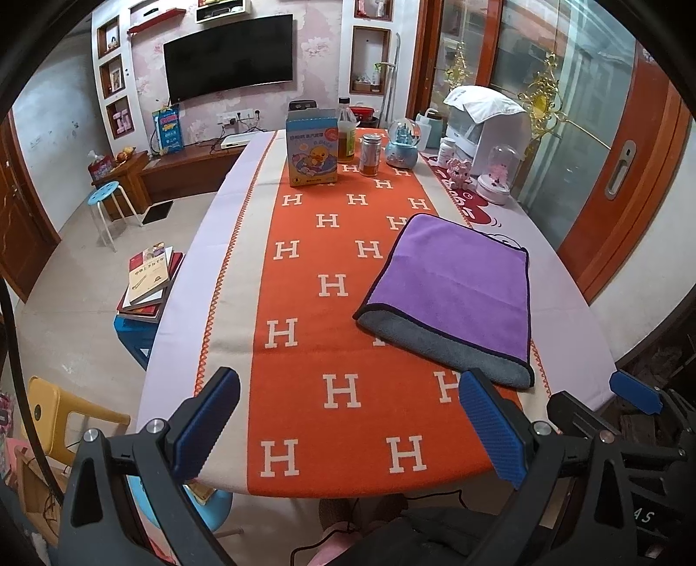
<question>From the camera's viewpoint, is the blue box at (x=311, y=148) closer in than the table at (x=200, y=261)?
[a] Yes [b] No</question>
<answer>[b] No</answer>
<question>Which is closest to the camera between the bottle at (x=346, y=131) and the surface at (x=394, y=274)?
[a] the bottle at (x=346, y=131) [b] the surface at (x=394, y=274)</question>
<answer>[b] the surface at (x=394, y=274)</answer>
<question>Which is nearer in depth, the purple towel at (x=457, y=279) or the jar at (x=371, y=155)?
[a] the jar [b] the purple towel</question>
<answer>[b] the purple towel</answer>
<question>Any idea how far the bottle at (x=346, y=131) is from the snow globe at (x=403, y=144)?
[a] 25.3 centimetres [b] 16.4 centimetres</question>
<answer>[b] 16.4 centimetres</answer>
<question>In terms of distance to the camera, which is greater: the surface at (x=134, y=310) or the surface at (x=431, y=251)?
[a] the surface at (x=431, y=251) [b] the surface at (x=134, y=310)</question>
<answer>[b] the surface at (x=134, y=310)</answer>
